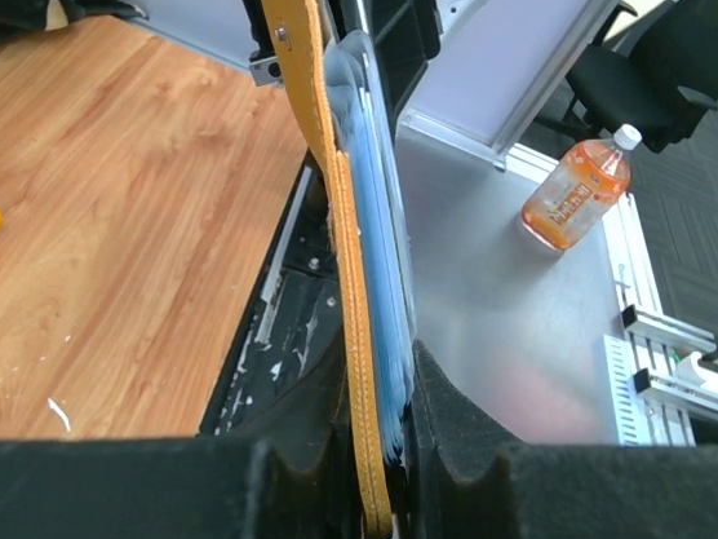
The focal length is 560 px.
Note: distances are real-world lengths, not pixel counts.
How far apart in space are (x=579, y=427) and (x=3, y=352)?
1.997 ft

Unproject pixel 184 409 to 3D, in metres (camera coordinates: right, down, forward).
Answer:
(-0.159, 0.127, 0.515)

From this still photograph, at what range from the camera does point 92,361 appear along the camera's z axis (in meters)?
0.511

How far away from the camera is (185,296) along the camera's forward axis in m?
0.581

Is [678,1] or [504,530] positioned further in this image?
[678,1]

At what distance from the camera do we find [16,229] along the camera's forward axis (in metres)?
0.560

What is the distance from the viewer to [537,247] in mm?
834

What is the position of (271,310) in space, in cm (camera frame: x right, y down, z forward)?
(-9.3, 4.5, 60.8)

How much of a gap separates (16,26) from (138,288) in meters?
0.360

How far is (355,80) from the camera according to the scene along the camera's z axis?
10.4cm

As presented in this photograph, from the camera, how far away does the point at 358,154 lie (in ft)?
0.317

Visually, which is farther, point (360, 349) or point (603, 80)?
point (603, 80)

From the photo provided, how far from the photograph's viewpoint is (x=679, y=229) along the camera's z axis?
8.783ft

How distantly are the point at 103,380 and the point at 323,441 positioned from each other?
0.487 meters

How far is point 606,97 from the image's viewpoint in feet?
7.036

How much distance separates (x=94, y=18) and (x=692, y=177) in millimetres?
3237

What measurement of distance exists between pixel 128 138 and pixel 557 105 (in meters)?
2.591

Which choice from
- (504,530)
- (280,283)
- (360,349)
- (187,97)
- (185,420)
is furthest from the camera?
(187,97)

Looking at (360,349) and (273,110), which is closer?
(360,349)

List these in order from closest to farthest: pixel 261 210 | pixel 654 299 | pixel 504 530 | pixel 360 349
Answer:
pixel 504 530 < pixel 360 349 < pixel 261 210 < pixel 654 299

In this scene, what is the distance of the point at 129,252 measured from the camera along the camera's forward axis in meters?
0.588

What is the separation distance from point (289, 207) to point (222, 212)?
0.085 metres

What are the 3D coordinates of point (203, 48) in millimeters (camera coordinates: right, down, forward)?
(-236, -336, 859)
